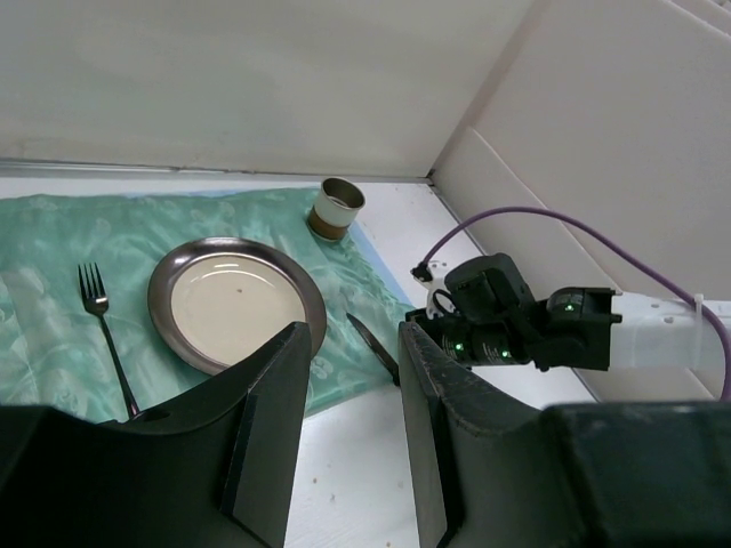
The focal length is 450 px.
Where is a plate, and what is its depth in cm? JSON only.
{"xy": [222, 293], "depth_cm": 57.2}
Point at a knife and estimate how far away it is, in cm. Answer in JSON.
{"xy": [369, 337], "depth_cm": 63.6}
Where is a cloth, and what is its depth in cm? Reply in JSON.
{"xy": [54, 353], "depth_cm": 43.6}
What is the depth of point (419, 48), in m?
0.78
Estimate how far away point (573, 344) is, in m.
0.42
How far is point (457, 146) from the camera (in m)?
1.04
